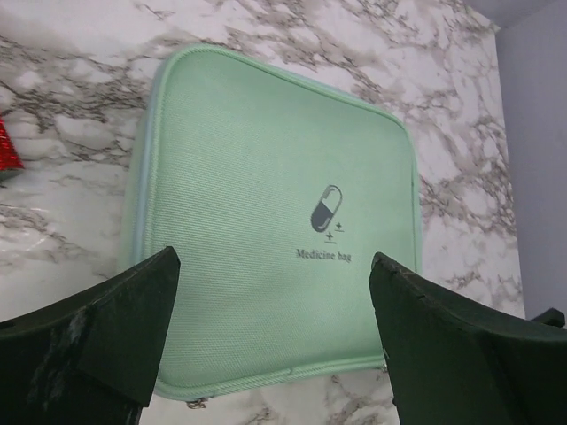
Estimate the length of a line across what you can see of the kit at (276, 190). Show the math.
True size: about 21.5 cm
Opposite edges: (257, 385), (289, 72)
Size in the image = sqrt((289 - 257)^2 + (385 - 72)^2) = 315 px
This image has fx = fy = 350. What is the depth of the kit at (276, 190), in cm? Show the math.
Distance = focal length * true size / size in the image = 350 * 21.5 / 315 = 23.9 cm
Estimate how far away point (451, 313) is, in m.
0.08
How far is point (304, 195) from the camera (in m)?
0.25
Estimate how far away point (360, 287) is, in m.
0.27
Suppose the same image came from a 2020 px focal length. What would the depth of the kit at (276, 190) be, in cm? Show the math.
Distance = focal length * true size / size in the image = 2020 * 21.5 / 315 = 137.9 cm
